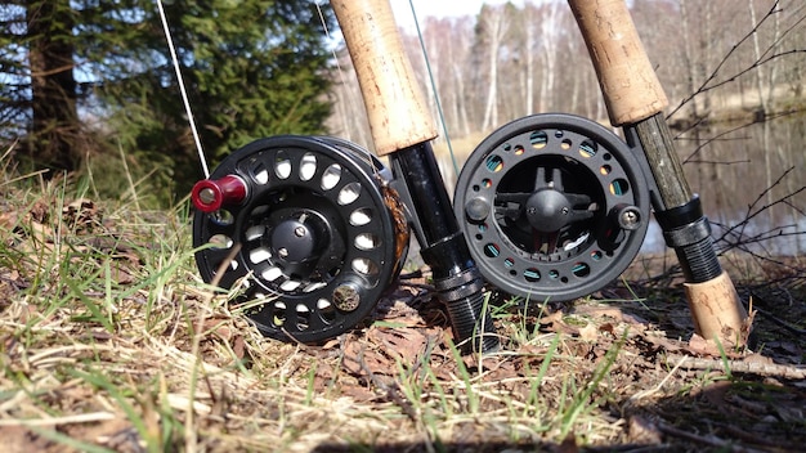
The camera depth at the fly reel spool at (x=300, y=233) is 339 mm.
The fly reel spool at (x=300, y=233) and the point at (x=300, y=349) are 52 mm apart.
In this image, the depth of the reel handle knob at (x=218, y=193) is roughly 327 mm.
Relative to the camera, the point at (x=300, y=349) sits at a depth of 346 mm.
Taking depth into account, the reel handle knob at (x=218, y=193) and the point at (x=337, y=241) are 55 mm apart.
From the viewpoint of this photo, the point at (x=681, y=229) is 344 mm away.
The distance from the camera to the point at (x=337, y=241) comes out to 345 mm.
The point at (x=671, y=210) is at a depth of 344 mm.
